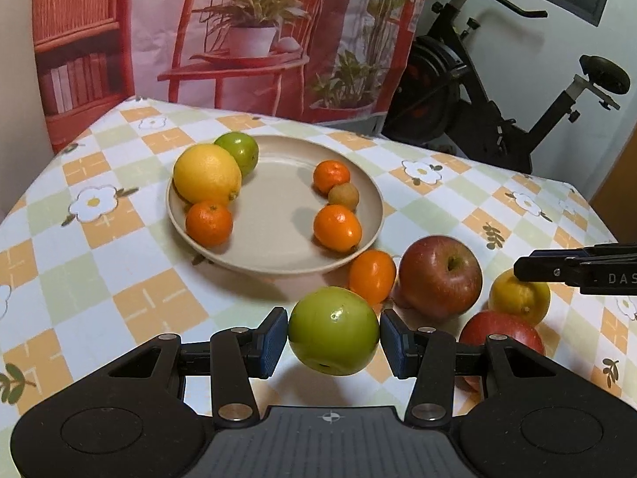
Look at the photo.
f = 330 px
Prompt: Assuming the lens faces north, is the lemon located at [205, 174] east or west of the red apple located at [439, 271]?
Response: west

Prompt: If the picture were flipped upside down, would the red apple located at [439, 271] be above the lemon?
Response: yes

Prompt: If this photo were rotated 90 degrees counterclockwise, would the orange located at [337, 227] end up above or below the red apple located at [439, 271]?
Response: below

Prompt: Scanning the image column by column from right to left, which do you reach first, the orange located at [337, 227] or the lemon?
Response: the orange

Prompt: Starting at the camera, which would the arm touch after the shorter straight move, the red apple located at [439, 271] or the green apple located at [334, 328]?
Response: the green apple

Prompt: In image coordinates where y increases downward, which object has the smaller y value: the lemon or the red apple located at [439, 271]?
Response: the lemon

